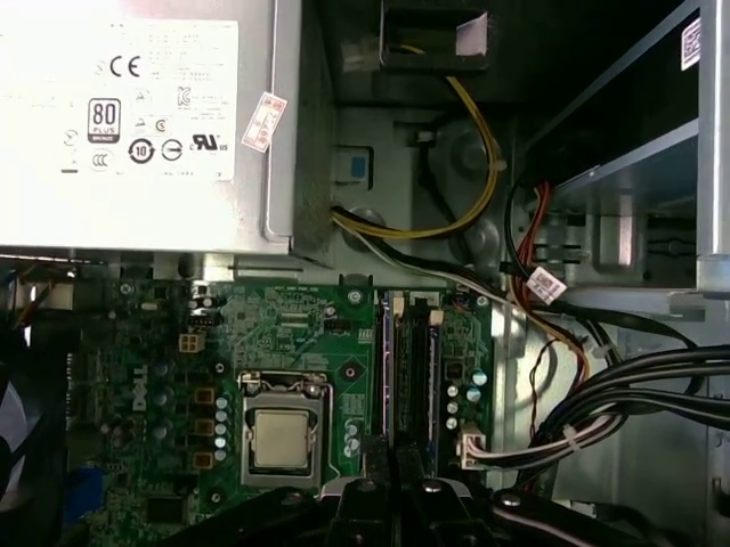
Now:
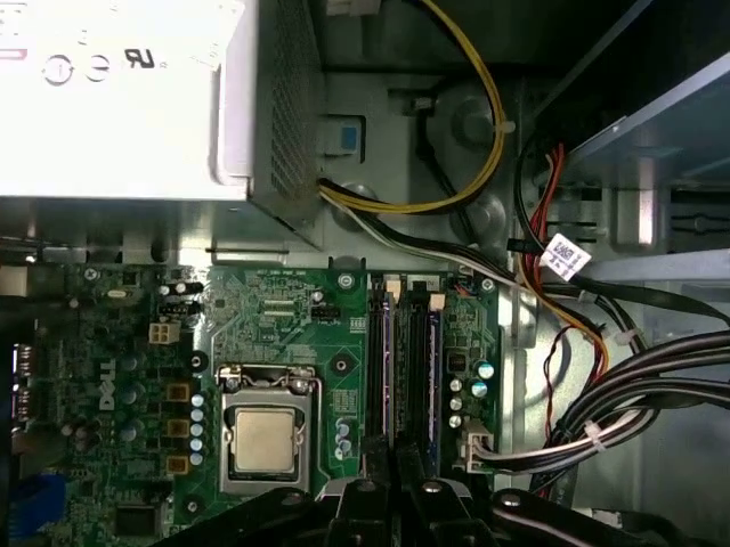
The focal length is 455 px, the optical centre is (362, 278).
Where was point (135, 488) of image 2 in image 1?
[164, 480]
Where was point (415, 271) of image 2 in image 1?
[417, 288]
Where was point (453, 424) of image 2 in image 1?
[450, 426]
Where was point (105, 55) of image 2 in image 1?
[178, 139]
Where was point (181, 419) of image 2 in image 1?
[207, 419]
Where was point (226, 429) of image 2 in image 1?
[247, 428]
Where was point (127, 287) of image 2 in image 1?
[158, 301]
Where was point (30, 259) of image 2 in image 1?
[70, 274]
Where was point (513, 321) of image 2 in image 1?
[505, 334]
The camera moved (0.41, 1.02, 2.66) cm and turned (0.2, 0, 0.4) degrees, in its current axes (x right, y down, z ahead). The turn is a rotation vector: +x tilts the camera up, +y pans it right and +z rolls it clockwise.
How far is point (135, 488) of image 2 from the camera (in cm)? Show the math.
In image 1: (164, 480)
Lens distortion: small
Corrected for the turn = (164, 480) rotated by (-0.2, 0, -0.4) degrees = (165, 483)
Parallax in x = 165 - 135 = 30 px
Pixels from centre = 165 - 362 = -197 px
Depth = (focal length * move right - pixels from centre * move ahead) / parallax = (455 * 0.41 - (-197) * 2.66) / 30 = (186.55 - (-524.02)) / 30 = 710.57 / 30 = 23.7 cm
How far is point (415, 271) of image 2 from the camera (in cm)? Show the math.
In image 1: (417, 288)
Lens distortion: small
Corrected for the turn = (417, 288) rotated by (-0.2, 0, -0.4) degrees = (417, 289)
Parallax in y = 289 - 271 = 18 px
Pixels from centre = 289 - 278 = 11 px
Depth = (focal length * move down - pixels from centre * move ahead) / parallax = (455 * 1.02 - 11 * 2.66) / 18 = (464.1 - 29.26) / 18 = 434.84 / 18 = 24.2 cm
